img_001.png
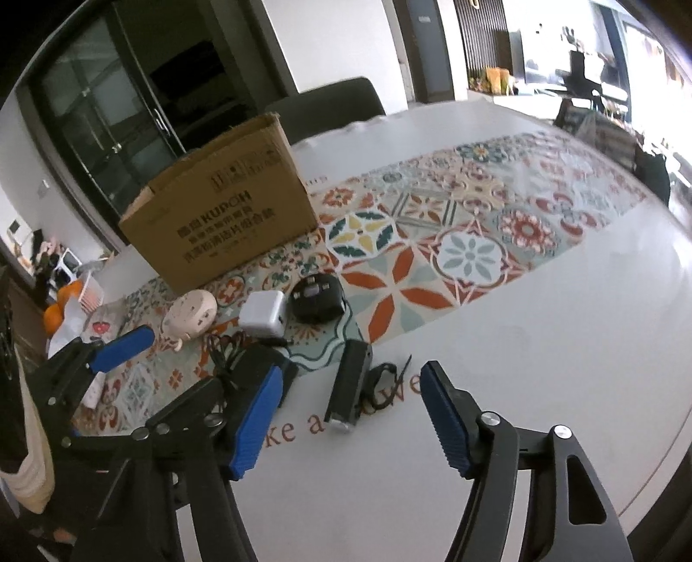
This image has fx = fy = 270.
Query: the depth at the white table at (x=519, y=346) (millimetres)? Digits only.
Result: 191
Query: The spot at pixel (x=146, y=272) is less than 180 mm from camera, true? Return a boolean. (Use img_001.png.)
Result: False
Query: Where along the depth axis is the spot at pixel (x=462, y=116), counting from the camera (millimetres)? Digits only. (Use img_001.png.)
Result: 498
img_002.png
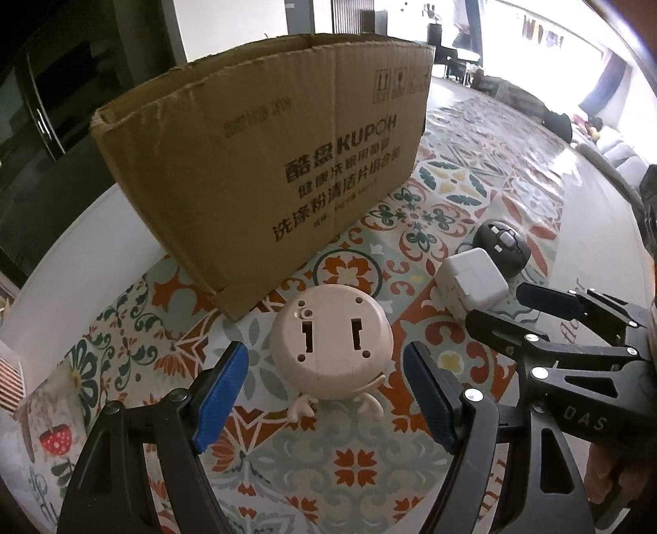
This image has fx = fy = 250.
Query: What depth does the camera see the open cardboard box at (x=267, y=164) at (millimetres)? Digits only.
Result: 109
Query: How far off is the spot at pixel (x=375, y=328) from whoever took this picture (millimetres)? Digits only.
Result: 133
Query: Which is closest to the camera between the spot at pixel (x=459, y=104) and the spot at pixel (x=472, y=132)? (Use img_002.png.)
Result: spot at pixel (x=472, y=132)
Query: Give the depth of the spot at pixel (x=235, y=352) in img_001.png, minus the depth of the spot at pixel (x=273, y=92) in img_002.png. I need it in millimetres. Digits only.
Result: 163
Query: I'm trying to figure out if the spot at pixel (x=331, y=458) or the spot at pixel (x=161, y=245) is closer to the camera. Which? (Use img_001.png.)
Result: spot at pixel (x=331, y=458)
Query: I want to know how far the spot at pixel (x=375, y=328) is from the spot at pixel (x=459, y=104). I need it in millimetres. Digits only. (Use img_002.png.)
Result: 580
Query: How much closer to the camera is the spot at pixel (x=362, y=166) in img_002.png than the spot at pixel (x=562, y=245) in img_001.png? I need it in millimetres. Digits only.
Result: 66
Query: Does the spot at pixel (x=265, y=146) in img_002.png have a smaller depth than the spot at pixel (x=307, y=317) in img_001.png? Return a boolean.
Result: True
